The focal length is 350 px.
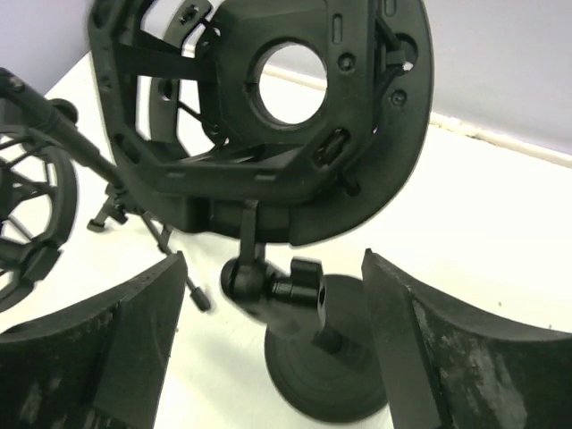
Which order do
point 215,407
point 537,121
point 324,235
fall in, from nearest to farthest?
point 324,235
point 215,407
point 537,121

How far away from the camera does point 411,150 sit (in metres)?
0.089

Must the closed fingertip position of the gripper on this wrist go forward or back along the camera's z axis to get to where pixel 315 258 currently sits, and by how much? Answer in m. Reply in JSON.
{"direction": "forward", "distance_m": 0.164}

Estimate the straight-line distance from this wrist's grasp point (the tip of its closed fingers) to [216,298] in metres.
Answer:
0.190

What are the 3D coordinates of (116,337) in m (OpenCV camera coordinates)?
(-0.045, 0.032, 0.091)

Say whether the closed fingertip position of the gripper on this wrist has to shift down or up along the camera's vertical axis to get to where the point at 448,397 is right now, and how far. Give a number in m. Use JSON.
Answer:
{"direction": "down", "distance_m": 0.018}

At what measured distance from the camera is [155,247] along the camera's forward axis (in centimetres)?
36.5

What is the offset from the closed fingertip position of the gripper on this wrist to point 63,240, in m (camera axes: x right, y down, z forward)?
(-0.101, -0.008, 0.016)

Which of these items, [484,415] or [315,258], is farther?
[315,258]

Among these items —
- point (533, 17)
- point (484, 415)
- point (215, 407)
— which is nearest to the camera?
point (484, 415)

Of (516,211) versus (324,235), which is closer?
(324,235)

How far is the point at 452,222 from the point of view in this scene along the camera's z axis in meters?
0.296

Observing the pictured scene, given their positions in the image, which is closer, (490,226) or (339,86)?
(339,86)

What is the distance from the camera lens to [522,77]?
10.85 inches

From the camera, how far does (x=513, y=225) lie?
28.2 centimetres

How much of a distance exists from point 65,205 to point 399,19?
162mm

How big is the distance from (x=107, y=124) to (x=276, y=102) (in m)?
0.330

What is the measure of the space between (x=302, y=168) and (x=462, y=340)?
52 millimetres

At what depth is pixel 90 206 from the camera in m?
0.415

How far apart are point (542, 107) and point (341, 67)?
29.1 cm

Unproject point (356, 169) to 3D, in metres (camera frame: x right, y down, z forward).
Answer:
(0.018, -0.013, 0.094)

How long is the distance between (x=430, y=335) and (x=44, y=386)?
8.1 cm

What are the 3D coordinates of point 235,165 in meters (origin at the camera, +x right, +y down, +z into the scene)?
(-0.015, -0.014, 0.098)

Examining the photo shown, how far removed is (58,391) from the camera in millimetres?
69

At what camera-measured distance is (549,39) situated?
9.56 inches

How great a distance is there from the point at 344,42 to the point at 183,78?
0.069m

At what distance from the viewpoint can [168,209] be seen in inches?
4.57
